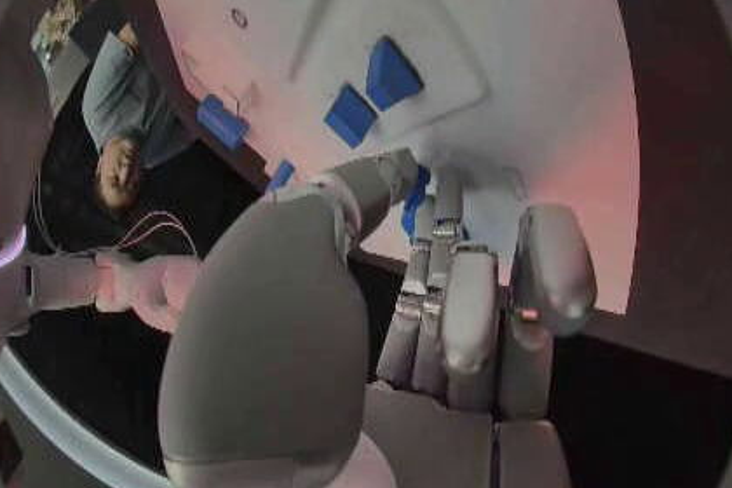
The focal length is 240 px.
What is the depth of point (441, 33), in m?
0.07
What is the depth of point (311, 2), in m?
0.08
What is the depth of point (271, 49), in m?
0.11
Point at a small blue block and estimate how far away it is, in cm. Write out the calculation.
Location: (393, 77)
Endpoints: (371, 54), (403, 97)
Size in the image = √((403 − 371)² + (97 − 54)²) = 54 px
Physical size ≈ 1.9 cm
Depth = focal length × physical size / size in the image = 240 × 1.9 / 54 = 8.4 cm
